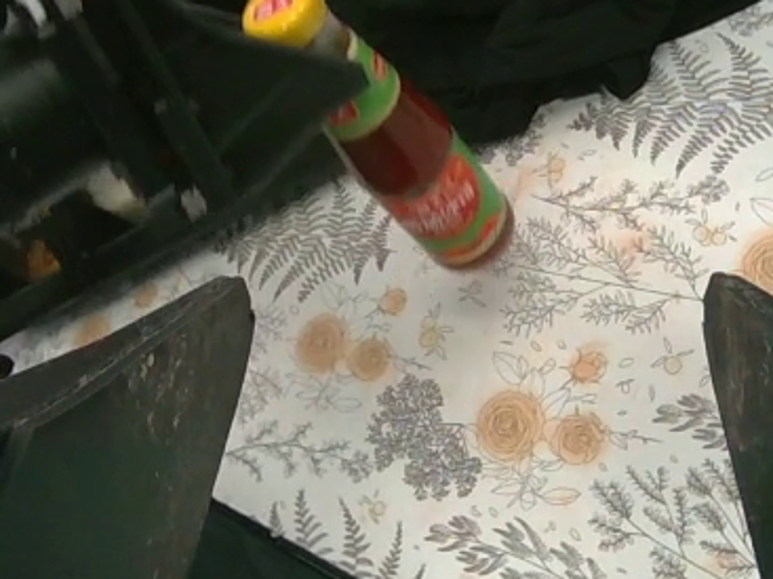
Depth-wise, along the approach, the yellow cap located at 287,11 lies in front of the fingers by 174 mm.
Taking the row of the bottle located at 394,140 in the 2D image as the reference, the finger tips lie below it.
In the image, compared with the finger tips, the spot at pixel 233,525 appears lower.
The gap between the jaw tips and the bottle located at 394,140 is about 225 mm.
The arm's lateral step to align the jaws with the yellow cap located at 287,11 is 74 mm left.
